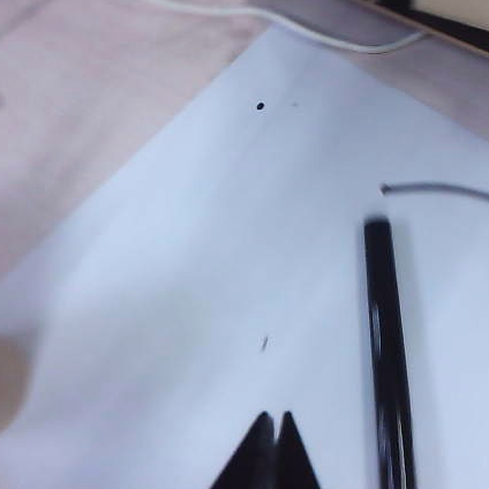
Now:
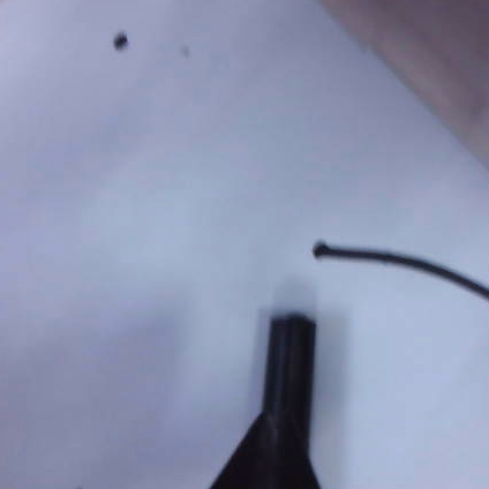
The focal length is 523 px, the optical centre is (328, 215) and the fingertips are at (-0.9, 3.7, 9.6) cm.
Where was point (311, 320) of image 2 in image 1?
[386, 222]
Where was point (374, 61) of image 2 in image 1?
[401, 95]
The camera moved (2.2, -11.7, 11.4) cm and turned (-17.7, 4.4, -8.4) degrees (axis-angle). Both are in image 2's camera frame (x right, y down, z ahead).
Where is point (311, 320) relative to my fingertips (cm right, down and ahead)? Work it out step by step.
In image 1: (386, 222)
Lens distortion: small
Without the rotation = (386, 222) rotated by (17.7, -4.4, 8.4) degrees = (358, 63)
Disparity in y = 63 − 320 = -257 px
Pixels from centre = 63 − 215 = -152 px
Depth = (focal length × move down − pixels from centre × move ahead) / disparity = (523 × (-11.7) − (-152) × 11.4) / (-257) = (-6119.1 − (-1732.8)) / (-257) = -4386.3 / (-257) = 17.1 cm
Right of the camera = (x − centre x) × depth / focal length = (311 − 328) × 17.1 / 523 = -0.6 cm
Down from the camera = (y − centre y) × depth / focal length = (320 − 215) × 17.1 / 523 = 3.4 cm
From the fingertips = (right, down, depth) − fingertips = (-0.6, 3.4, 17.1) − (-0.9, 3.7, 9.6) = (0.3, -0.3, 7.5) cm
Would closing now pinch that exact spot? no
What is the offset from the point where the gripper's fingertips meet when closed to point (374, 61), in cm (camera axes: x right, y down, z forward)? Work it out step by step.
In image 1: (401, 95)
Lens distortion: small
Without the rotation = (401, 95) rotated by (17.7, -4.4, 8.4) degrees = (398, -81)
Disparity in y = -81 − 61 = -142 px
Pixels from centre = -81 − 215 = -296 px
Depth = (focal length × move down − pixels from centre × move ahead) / disparity = (523 × (-11.7) − (-296) × 11.4) / (-142) = (-6119.1 − (-3374.4)) / (-142) = -2744.7 / (-142) = 19.3 cm
Right of the camera = (x − centre x) × depth / focal length = (374 − 328) × 19.3 / 523 = 1.7 cm
Down from the camera = (y − centre y) × depth / focal length = (61 − 215) × 19.3 / 523 = -5.7 cm
From the fingertips = (right, down, depth) − fingertips = (1.7, -5.7, 19.3) − (-0.9, 3.7, 9.6) = (2.6, -9.4, 9.7) cm
Would closing now pinch that exact spot? no
